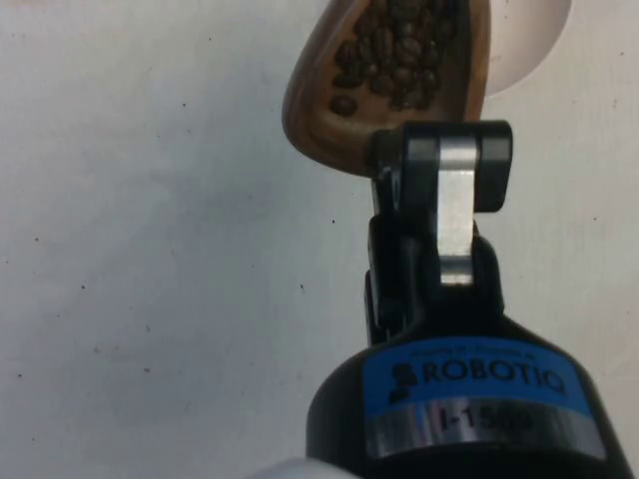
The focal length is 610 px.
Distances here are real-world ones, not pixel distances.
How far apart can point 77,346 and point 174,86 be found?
0.748 ft

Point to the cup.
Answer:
(399, 71)

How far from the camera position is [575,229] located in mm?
476

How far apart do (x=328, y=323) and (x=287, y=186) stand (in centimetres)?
12.4

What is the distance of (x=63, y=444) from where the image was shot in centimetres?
53.5

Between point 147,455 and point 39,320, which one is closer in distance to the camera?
point 39,320

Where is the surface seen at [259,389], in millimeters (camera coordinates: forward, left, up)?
(523, 54, -120)

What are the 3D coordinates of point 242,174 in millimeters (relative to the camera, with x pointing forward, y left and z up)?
(441, 58, 55)

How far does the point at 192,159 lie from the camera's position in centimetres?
43.4

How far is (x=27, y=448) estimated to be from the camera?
534 millimetres

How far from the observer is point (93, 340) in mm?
493

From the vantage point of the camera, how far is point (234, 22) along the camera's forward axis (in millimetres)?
398

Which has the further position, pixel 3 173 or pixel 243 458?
pixel 243 458

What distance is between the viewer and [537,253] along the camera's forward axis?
0.483 m

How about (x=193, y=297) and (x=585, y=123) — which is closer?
(x=585, y=123)

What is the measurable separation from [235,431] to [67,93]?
0.311 m

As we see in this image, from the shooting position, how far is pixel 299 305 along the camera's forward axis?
49.1 cm

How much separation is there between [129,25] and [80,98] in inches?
2.37
